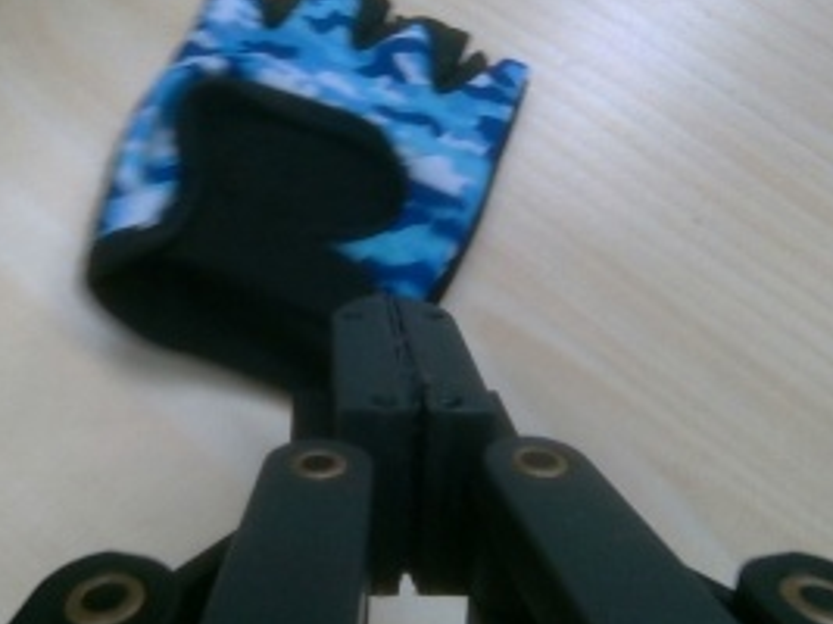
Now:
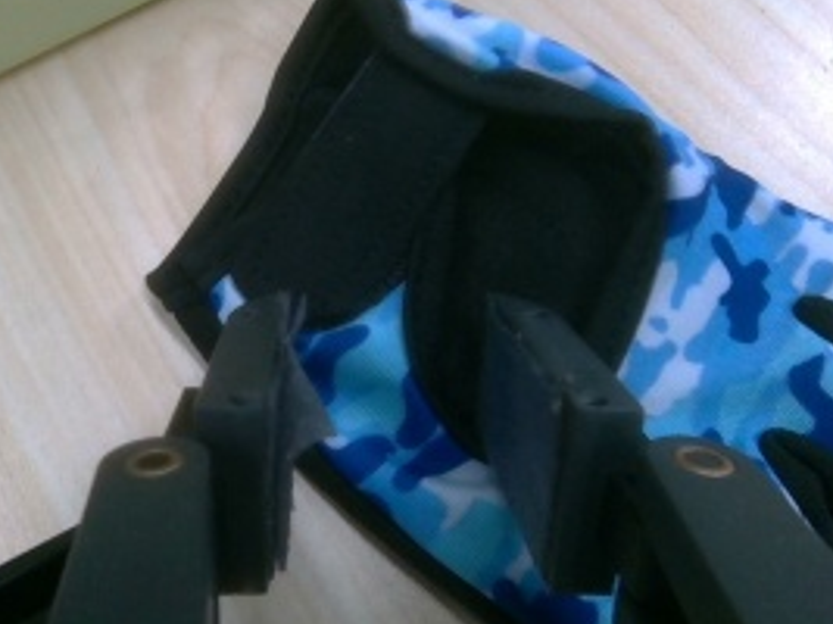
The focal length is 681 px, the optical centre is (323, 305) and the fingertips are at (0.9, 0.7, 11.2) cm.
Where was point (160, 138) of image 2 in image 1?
[6, 27]
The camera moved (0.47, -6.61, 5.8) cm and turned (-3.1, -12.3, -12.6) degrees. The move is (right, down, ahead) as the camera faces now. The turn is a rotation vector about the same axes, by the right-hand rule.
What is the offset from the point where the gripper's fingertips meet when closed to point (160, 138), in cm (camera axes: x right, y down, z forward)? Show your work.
In image 1: (6, 27)
Lens distortion: small
Without the rotation = (6, 27) rotated by (3.1, 12.3, 12.6) degrees = (231, -43)
Parallax in y = -43 - 138 = -181 px
Pixels from centre = -43 - 305 = -348 px
Depth = (focal length * move down - pixels from centre * move ahead) / parallax = (681 * (-6.61) - (-348) * 5.8) / (-181) = (-4501.41 - (-2018.4)) / (-181) = -2483.01 / (-181) = 13.7 cm
Right of the camera = (x - centre x) * depth / focal length = (160 - 323) * 13.7 / 681 = -3.3 cm
Down from the camera = (y - centre y) * depth / focal length = (138 - 305) * 13.7 / 681 = -3.4 cm
Offset = (right, down, depth) - fingertips = (-3.3, -3.4, 13.7) - (0.9, 0.7, 11.2) = (-4.2, -4.1, 2.5) cm
If I closed now, would that point be between the fingertips? no
